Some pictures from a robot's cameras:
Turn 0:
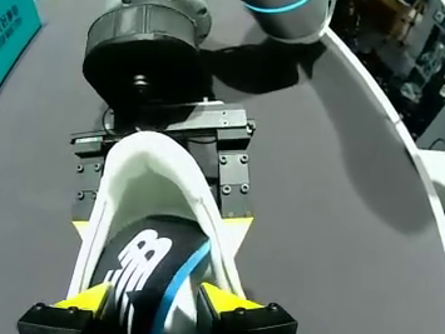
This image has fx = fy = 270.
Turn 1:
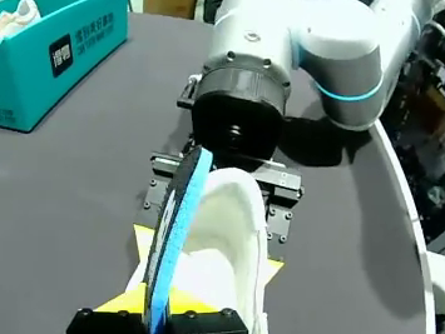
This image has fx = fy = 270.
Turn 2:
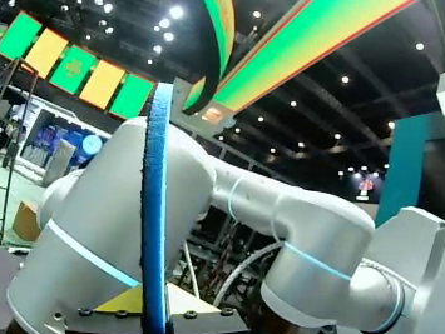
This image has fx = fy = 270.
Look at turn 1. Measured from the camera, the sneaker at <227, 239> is 6.4 inches away.
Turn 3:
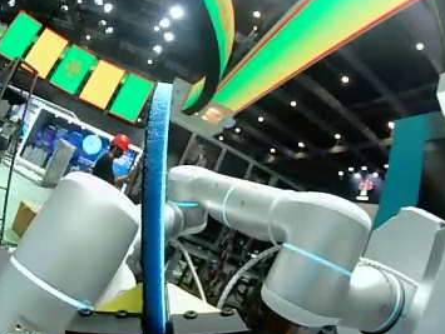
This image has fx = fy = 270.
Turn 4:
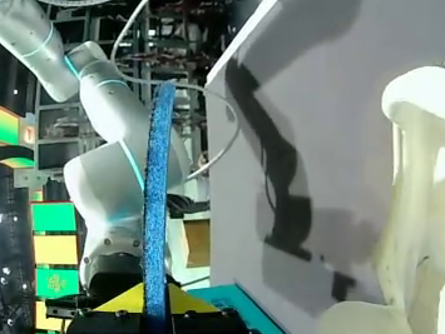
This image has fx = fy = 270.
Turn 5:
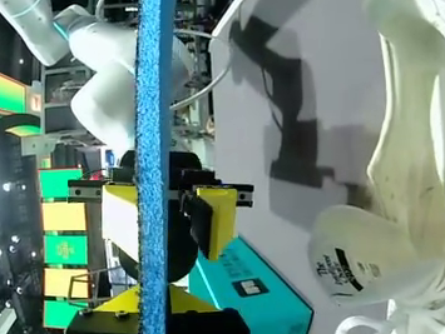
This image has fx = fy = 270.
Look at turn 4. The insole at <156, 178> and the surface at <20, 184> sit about 301.2 inches from each other.
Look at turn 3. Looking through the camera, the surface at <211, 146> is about 93.9 inches away.
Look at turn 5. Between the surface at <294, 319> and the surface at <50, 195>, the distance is 286.8 inches.
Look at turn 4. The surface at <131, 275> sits 7.9 inches from the camera.
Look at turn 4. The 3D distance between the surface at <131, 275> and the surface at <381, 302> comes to 10.7 inches.
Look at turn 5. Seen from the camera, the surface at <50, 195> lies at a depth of 234.2 inches.
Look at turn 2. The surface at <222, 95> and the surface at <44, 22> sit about 207.1 inches from each other.
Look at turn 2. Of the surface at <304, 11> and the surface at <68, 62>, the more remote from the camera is the surface at <68, 62>.
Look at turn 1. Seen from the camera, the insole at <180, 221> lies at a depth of 3.6 inches.
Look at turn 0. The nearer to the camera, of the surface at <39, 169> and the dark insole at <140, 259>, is the dark insole at <140, 259>.
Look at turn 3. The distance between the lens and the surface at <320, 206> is 13.4 inches.
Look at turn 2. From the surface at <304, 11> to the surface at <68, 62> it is 229.8 inches.
